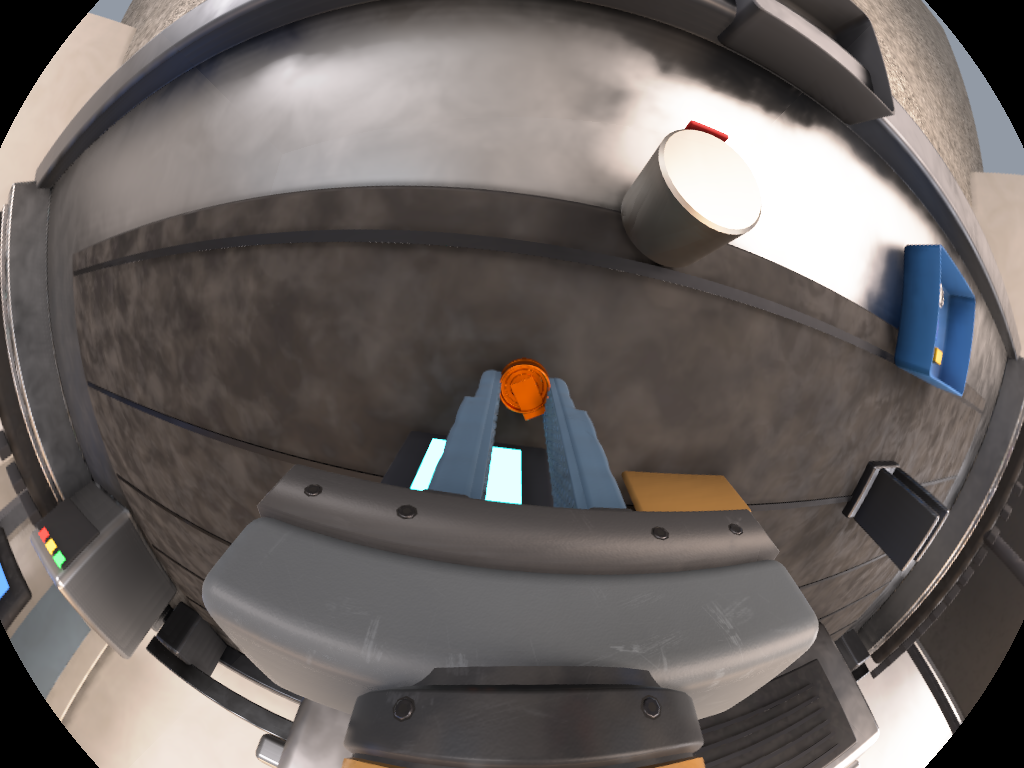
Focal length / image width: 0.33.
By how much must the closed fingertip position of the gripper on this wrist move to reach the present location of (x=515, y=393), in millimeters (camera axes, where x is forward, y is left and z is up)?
(-15, 4, 0)

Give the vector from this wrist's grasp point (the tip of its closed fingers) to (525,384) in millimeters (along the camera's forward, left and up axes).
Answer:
(-17, -1, 5)

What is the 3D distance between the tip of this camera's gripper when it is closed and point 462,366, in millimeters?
42

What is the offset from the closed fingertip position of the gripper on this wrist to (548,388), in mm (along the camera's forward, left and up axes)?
(-18, -14, 3)

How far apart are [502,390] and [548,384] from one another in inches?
1.05

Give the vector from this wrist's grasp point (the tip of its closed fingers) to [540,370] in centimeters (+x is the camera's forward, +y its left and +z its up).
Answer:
(-2.2, -0.9, 1.3)

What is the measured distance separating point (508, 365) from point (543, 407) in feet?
0.104

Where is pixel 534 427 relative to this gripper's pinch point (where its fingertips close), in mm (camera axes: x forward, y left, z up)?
(22, -9, -24)

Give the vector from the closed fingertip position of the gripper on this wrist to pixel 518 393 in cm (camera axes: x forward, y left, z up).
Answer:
(-1.5, 0.3, 0.0)

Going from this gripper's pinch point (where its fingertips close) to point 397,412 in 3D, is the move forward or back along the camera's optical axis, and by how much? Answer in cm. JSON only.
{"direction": "forward", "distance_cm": 2.1}

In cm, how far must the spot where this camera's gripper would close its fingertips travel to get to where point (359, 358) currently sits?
11.3

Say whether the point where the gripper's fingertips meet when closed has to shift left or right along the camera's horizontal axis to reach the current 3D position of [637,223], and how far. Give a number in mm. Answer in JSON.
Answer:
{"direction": "right", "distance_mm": 63}

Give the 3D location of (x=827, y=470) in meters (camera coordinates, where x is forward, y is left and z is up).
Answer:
(0.247, -0.342, -0.094)

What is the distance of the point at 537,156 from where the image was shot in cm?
17.9

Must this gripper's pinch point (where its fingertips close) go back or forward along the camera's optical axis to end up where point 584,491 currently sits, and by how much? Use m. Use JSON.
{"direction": "back", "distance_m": 0.107}

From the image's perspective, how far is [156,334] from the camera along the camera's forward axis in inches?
8.24

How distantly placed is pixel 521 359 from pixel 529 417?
3.4cm

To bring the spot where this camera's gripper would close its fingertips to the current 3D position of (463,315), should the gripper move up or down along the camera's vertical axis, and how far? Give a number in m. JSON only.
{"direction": "up", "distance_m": 0.048}

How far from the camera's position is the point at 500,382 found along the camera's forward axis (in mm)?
189

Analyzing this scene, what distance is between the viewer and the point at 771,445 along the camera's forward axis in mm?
235
